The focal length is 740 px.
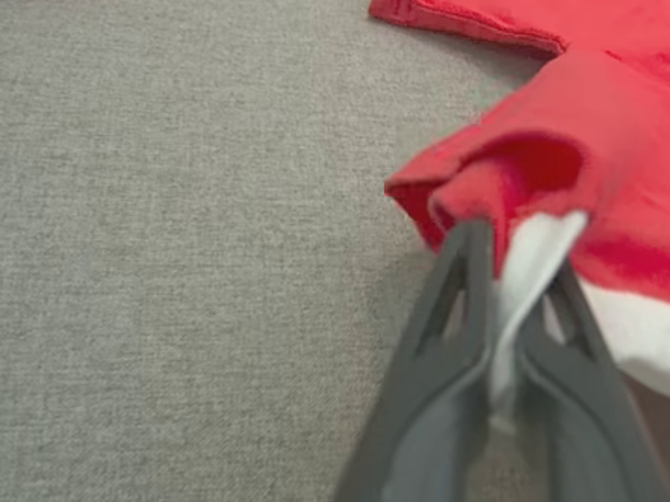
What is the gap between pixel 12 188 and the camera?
0.224m

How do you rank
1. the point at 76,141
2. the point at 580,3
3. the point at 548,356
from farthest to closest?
the point at 580,3
the point at 76,141
the point at 548,356

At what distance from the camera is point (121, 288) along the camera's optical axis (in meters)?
0.207

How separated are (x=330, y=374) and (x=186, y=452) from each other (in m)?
0.038

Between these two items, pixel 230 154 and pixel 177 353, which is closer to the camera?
pixel 177 353

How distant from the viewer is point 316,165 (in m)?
0.242

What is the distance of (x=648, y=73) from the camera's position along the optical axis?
28.7cm

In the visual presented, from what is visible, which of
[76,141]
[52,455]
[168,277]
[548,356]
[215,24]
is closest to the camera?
[548,356]

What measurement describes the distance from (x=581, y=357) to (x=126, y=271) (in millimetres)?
155

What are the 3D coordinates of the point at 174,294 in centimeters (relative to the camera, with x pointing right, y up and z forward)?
(-4.1, -1.1, 20.7)

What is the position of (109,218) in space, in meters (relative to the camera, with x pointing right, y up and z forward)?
(-0.062, 0.010, 0.221)

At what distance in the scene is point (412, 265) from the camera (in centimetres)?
21.8

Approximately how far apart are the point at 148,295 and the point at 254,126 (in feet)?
0.241

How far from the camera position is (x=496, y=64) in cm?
29.6

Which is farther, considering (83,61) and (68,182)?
(83,61)

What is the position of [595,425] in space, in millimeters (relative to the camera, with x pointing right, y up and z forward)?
(25, -17, 69)

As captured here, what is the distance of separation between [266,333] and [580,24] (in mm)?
199

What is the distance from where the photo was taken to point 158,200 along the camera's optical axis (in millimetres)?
227

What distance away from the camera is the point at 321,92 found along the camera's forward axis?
0.269 m

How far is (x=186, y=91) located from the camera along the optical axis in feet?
0.854

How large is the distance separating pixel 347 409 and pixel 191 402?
0.037 meters

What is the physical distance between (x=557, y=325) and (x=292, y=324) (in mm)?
125

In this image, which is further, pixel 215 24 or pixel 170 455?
pixel 215 24
